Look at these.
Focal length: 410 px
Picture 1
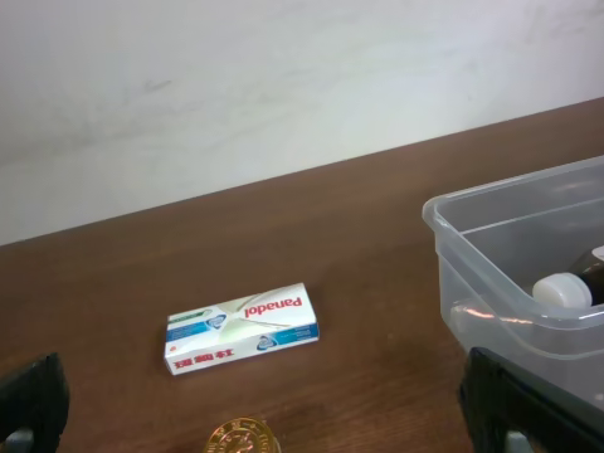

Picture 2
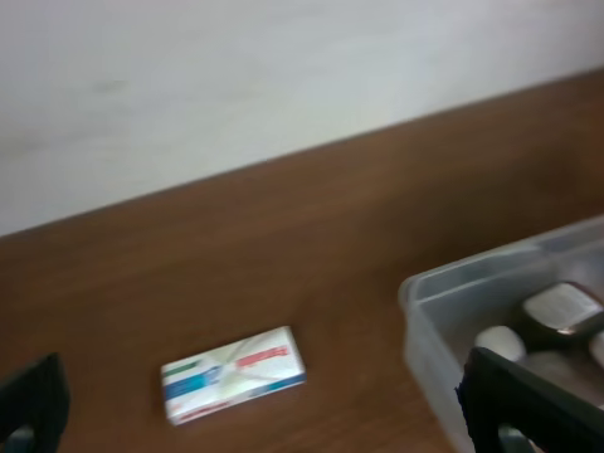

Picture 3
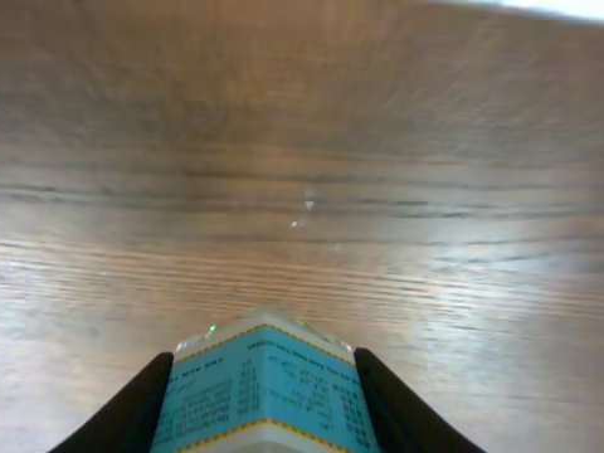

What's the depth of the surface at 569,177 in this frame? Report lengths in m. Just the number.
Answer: 0.127
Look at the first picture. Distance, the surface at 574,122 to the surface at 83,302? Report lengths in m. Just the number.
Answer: 0.708
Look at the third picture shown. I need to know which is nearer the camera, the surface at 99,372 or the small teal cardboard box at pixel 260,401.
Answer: small teal cardboard box at pixel 260,401
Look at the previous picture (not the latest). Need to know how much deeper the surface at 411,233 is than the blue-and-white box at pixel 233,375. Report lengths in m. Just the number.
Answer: 0.145
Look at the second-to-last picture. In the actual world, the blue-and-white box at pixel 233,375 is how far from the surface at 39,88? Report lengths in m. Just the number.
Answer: 0.398
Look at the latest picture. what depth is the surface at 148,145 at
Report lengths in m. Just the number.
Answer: 0.113
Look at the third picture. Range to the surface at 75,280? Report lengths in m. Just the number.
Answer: 0.132
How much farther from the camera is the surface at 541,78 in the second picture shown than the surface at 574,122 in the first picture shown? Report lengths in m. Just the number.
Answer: 0.103
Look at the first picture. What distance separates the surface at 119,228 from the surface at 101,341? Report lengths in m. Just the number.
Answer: 0.241
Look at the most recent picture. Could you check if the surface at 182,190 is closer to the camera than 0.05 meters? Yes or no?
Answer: no
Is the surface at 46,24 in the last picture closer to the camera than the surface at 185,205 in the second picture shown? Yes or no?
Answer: yes
